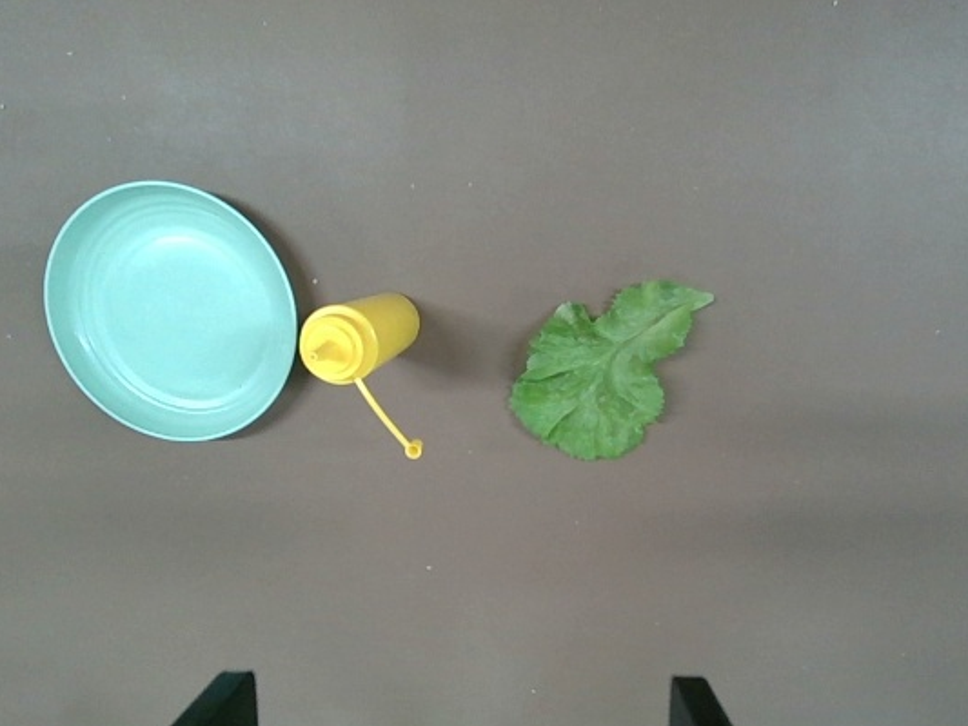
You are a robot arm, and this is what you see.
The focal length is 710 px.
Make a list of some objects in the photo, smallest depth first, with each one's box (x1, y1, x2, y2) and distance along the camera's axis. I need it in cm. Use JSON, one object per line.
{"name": "yellow squeeze bottle", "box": [300, 294, 423, 459], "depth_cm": 40.4}
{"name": "green leaf", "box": [510, 281, 714, 459], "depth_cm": 54.7}
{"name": "turquoise plate", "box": [44, 182, 298, 441], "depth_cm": 55.3}

